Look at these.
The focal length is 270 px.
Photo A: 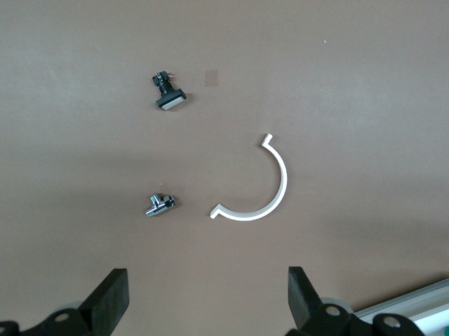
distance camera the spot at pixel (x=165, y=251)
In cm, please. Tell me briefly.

Roughly 55.7 cm.

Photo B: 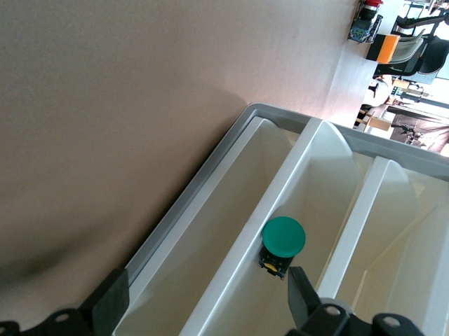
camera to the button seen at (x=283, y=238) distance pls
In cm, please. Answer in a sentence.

Its depth is about 22.4 cm.

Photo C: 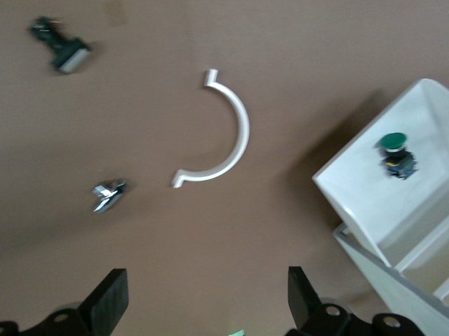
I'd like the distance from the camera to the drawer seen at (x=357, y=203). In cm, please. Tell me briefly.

Approximately 48.7 cm.

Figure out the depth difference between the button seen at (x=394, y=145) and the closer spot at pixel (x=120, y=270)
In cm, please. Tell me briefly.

By about 30.4 cm.

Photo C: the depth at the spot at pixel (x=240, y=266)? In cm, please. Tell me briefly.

Maybe 55.2 cm.

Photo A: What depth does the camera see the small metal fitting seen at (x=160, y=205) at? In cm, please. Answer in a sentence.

It's about 52.1 cm away.

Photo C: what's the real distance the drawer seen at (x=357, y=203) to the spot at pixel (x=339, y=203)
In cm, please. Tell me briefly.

Best guess: 7.2 cm.

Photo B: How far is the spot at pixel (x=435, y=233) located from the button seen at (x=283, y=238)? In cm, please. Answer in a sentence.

That's roughly 14.7 cm.

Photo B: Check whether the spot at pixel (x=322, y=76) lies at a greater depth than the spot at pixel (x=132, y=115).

Yes.

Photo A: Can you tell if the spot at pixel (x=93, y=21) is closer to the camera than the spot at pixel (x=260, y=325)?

Yes.

